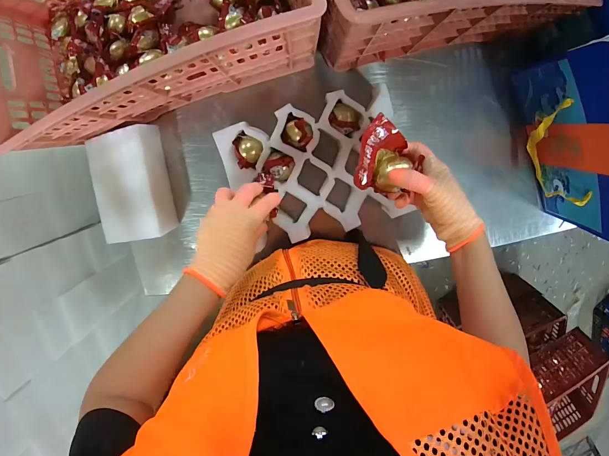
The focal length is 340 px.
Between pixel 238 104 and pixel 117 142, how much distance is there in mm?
210

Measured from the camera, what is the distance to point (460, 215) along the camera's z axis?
387mm

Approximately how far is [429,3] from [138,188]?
1.594ft

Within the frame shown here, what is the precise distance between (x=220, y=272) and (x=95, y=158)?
0.309m

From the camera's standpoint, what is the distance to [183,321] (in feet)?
1.233

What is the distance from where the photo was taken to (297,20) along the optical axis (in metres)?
0.296

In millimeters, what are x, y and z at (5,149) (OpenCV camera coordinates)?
(-381, -110, 308)

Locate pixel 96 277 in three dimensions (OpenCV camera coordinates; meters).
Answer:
(-0.501, 0.123, 0.710)

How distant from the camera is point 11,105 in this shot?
0.333m

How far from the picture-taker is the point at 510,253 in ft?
4.432

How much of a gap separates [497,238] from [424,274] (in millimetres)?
744

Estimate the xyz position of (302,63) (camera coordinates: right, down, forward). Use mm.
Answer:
(9, -264, 506)

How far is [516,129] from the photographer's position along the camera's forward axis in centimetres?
54.9

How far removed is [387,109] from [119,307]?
0.773 m

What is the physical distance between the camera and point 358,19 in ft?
0.949

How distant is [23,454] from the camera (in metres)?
0.330

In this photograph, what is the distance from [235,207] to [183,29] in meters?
0.314

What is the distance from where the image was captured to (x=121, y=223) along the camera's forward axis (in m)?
0.505
